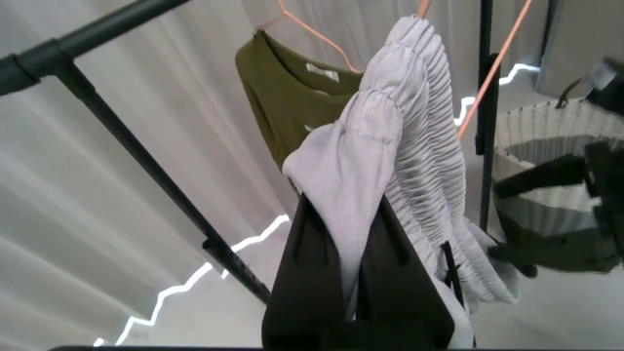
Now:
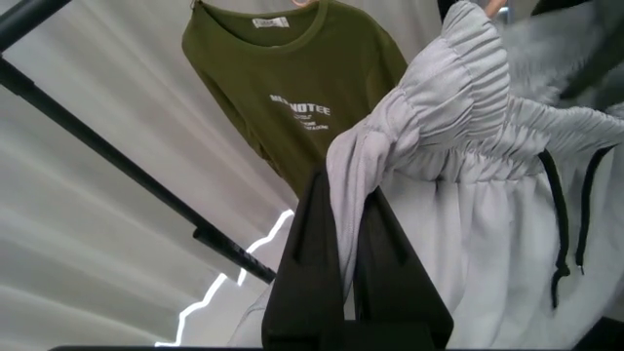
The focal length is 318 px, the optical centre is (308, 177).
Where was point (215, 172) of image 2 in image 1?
[226, 167]
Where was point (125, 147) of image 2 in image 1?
[145, 127]
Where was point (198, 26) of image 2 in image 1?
[255, 50]
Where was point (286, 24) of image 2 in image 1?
[336, 79]
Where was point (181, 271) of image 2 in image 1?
[171, 254]
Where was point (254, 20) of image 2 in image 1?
[308, 65]
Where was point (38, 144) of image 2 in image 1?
[64, 109]
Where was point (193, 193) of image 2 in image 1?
[199, 183]
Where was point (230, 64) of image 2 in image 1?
[274, 90]
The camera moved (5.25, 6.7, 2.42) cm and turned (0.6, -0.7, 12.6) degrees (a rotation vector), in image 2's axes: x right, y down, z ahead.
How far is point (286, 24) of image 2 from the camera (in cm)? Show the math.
Match in image 1: (336, 79)
Lens distortion: small
Without the rotation = (336, 79) rotated by (-0.6, 0.7, -12.6) degrees = (318, 78)
Parallax in y = 78 - 24 = 54 px
Pixels from centre = 78 - 177 = -99 px
Depth = (focal length * move down - pixels from centre * move ahead) / parallax = (318 * 6.7 - (-99) * 2.42) / 54 = (2130.6 - (-239.58)) / 54 = 2370.18 / 54 = 43.9 cm
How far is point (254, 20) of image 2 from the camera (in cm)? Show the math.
Match in image 1: (308, 65)
Lens distortion: small
Without the rotation = (308, 65) rotated by (-0.6, 0.7, -12.6) degrees = (288, 71)
Parallax in y = 71 - 20 = 51 px
Pixels from centre = 71 - 177 = -106 px
Depth = (focal length * move down - pixels from centre * move ahead) / parallax = (318 * 6.7 - (-106) * 2.42) / 51 = (2130.6 - (-256.52)) / 51 = 2387.12 / 51 = 46.8 cm
